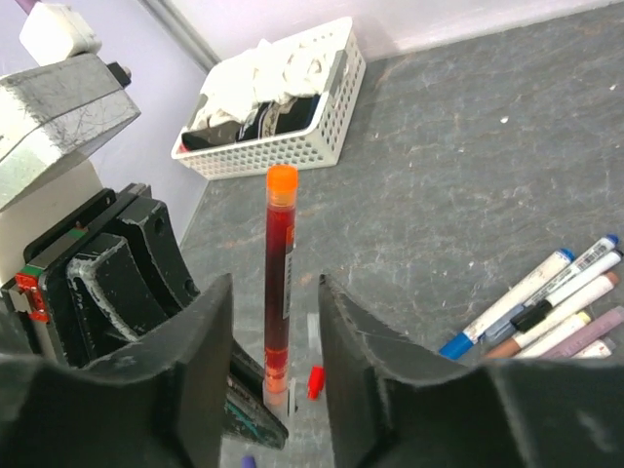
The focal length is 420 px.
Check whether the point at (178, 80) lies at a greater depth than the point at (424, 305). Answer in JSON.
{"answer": true}
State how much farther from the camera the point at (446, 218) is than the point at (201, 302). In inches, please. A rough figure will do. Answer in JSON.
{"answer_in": 14}
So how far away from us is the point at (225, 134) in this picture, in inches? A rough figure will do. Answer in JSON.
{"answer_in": 25}
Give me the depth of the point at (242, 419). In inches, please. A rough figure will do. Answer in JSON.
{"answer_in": 7}
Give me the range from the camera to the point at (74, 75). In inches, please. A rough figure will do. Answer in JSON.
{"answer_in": 5}
